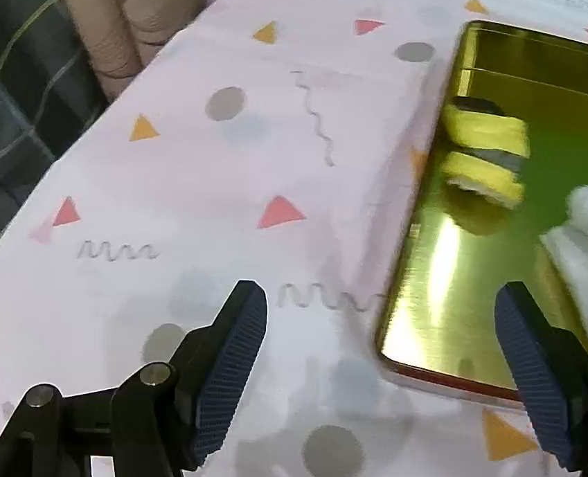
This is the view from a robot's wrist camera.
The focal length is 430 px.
In this picture, how far from the camera is point x=270, y=367, in millimeters? Tell me briefly. 220 mm, roughly.
What's farther from the viewpoint: point x=517, y=185 or point x=372, y=185? Answer in a sentence. Point x=372, y=185 is farther.
Point x=465, y=438 and point x=576, y=44: which one is nearer to the camera? Tell me briefly. Closer: point x=465, y=438
What's the range from the camera to point x=287, y=34, in millimeters? Tell me briefly. 340 mm.
Depth estimate for point x=54, y=224, please. Measure in millimeters. Answer in a sentence. The depth is 293 mm.
What is the direct line distance between point x=270, y=367 and point x=54, y=224, in millimeters? Tell me briefly. Somewhere around 200 mm.
How far is point x=576, y=44 located from point x=517, y=185, in millimeters? Tell me briefly. Estimated: 126 mm.
